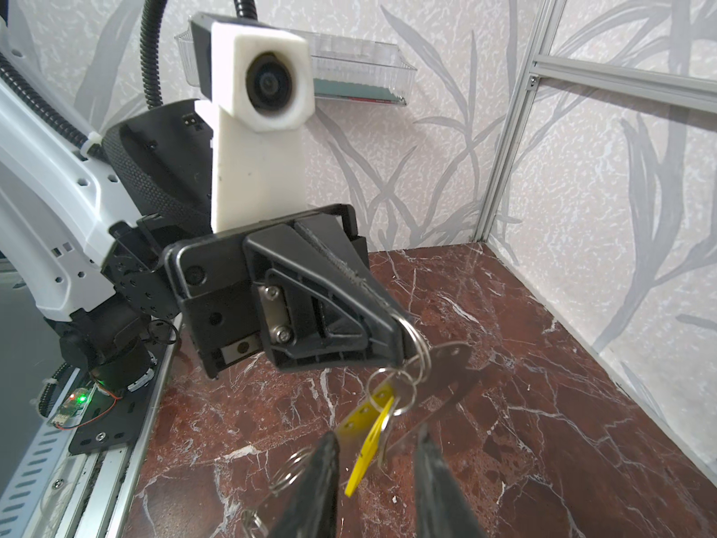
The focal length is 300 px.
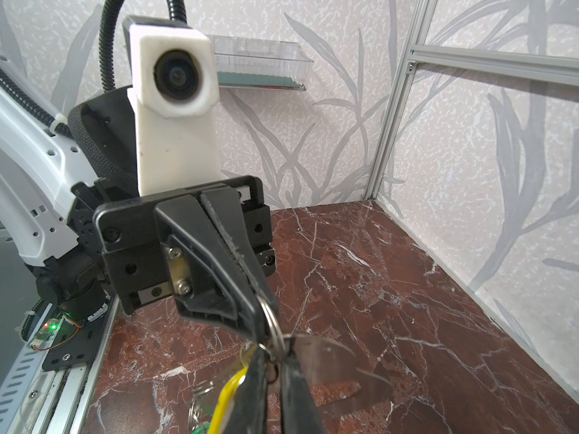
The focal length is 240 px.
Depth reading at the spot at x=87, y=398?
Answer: It's roughly 33.0 cm from the lens.
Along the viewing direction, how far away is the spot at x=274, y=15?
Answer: Depth: 54.7 cm.
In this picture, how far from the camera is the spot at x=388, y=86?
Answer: 71.0 cm, roughly.
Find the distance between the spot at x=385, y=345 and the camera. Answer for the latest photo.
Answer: The spot at x=385, y=345 sits about 44.1 cm away.
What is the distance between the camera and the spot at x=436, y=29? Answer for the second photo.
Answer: Looks like 60.4 cm.
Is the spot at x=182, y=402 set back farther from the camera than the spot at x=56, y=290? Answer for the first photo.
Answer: yes
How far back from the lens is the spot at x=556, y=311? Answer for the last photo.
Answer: Around 45.3 cm.
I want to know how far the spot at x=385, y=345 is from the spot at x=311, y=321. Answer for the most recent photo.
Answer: Somewhere around 13.1 cm.
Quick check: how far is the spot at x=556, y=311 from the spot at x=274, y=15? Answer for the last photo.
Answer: roughly 75.8 cm
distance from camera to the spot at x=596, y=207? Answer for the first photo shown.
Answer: It's about 54.0 cm away.
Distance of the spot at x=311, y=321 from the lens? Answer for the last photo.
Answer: Roughly 46.3 cm.
